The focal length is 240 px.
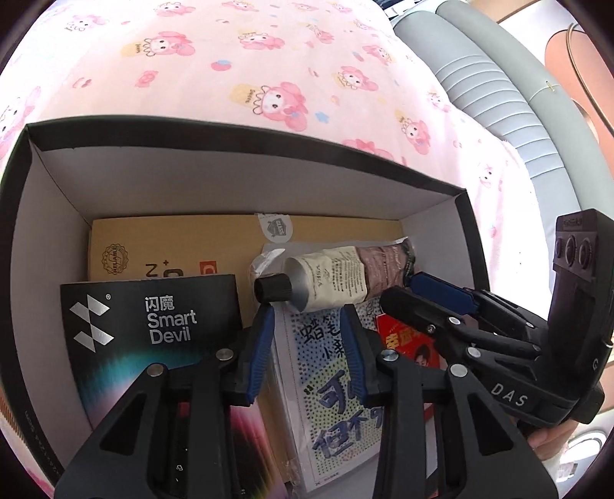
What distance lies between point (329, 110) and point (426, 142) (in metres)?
0.200

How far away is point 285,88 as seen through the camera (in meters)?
0.250

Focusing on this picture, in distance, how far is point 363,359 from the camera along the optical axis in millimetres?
78

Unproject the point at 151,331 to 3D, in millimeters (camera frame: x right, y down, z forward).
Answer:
(-77, 40, 95)

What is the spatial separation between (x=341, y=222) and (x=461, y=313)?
0.124 meters

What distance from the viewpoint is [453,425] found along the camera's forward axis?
0.045 metres

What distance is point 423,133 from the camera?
35.6 cm

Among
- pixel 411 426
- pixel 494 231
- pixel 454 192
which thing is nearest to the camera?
pixel 411 426

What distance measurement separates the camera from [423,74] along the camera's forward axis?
45.2 cm

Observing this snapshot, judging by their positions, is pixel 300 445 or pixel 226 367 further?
pixel 300 445

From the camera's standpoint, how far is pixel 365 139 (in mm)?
291

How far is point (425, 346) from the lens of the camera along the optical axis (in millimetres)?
198

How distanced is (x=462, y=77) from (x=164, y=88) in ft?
3.117

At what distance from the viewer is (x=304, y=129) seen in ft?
0.799

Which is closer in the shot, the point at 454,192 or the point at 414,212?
the point at 454,192

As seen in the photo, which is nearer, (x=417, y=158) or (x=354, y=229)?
(x=354, y=229)

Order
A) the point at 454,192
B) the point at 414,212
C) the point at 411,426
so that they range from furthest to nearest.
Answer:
the point at 414,212 → the point at 454,192 → the point at 411,426

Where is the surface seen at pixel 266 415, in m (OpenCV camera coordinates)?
(-0.024, 0.103, 0.120)

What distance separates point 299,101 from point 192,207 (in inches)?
8.32

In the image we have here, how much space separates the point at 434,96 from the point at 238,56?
45.2 cm

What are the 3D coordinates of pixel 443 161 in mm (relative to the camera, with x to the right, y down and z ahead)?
(246, -158, 345)

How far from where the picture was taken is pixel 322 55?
12.75 inches

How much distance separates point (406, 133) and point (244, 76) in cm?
27.4
